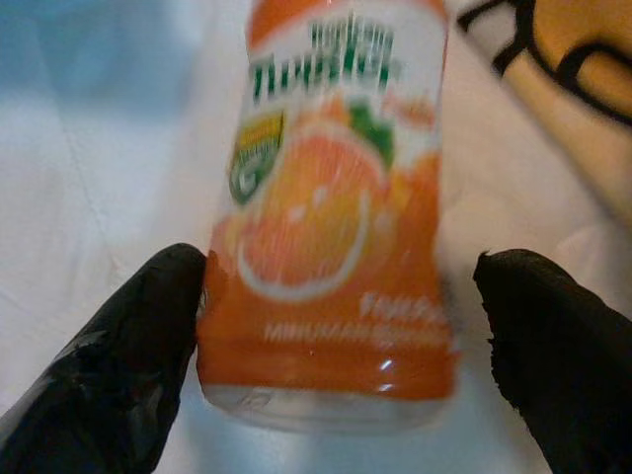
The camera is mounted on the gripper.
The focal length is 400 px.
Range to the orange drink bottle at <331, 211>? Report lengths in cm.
Maybe 8 centimeters.
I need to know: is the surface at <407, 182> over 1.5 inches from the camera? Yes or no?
yes
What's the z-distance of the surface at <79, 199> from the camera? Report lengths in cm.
About 13 centimeters.
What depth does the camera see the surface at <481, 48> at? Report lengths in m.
About 0.14 meters from the camera.
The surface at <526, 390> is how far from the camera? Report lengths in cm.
Estimated at 8 centimeters.
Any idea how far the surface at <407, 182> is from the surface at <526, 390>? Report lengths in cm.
5 centimeters
